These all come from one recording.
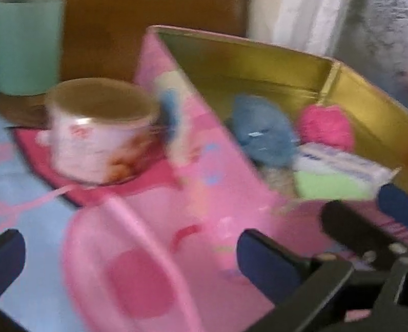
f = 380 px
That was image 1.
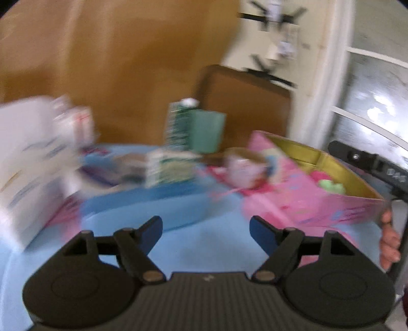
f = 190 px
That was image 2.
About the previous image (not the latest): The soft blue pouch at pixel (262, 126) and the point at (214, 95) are 165 mm apart.
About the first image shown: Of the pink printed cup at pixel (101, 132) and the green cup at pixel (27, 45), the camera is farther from the green cup.
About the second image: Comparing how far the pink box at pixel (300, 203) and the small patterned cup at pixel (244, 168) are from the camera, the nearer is the pink box.
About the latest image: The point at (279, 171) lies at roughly 363 mm from the camera.
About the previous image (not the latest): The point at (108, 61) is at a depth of 475 mm.
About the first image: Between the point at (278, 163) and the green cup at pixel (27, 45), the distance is 266 mm.
